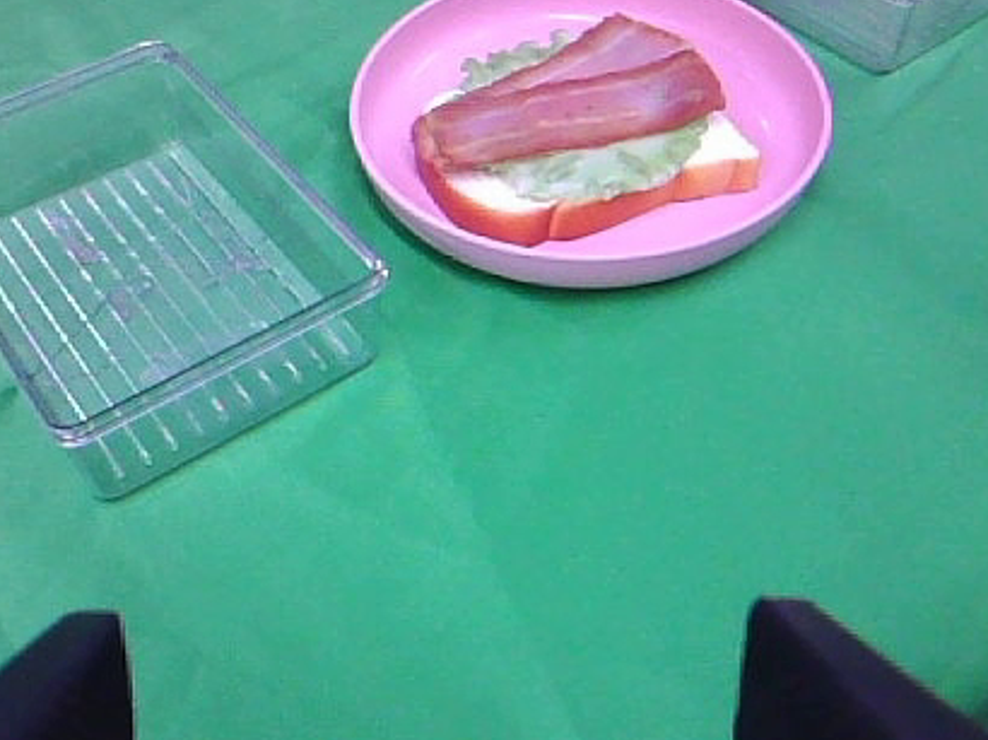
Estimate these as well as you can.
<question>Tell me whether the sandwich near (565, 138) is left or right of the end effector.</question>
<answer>Right.</answer>
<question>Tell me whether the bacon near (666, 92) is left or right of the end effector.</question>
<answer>Right.</answer>
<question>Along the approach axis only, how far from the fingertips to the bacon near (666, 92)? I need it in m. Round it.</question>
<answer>0.43 m.</answer>
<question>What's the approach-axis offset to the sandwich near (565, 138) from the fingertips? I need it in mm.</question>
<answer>412 mm.</answer>
